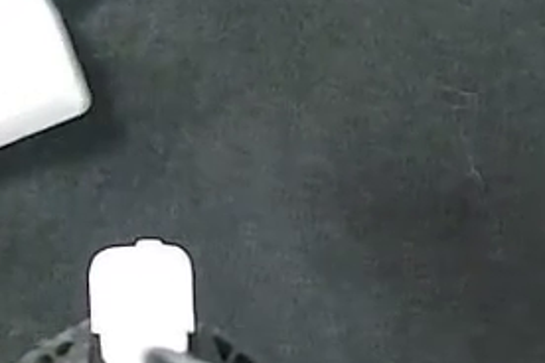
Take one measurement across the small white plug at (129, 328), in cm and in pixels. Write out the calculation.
Real span ≈ 1.5 cm
Edges: (91, 328), (194, 328)
Span in the image = 194 − 91 = 103 px
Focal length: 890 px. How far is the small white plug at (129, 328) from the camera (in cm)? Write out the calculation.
Distance = focal length × real span / span in the image = 890 × 1.5 / 103 = 13.0 cm
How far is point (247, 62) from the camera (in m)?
0.21
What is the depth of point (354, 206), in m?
0.20
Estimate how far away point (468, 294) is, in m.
0.20
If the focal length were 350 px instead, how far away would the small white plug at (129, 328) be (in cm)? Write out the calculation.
Distance = focal length × real span / span in the image = 350 × 1.5 / 103 = 5.1 cm
